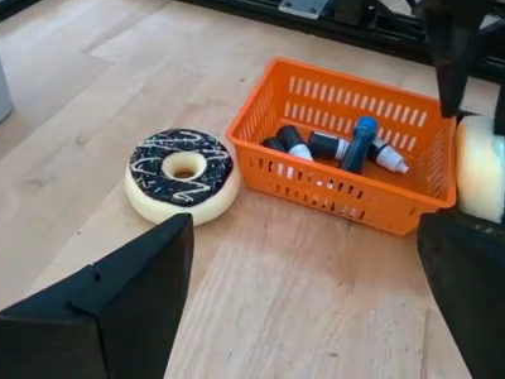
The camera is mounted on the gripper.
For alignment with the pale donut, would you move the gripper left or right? right
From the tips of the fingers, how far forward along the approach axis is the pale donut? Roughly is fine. around 0.14 meters
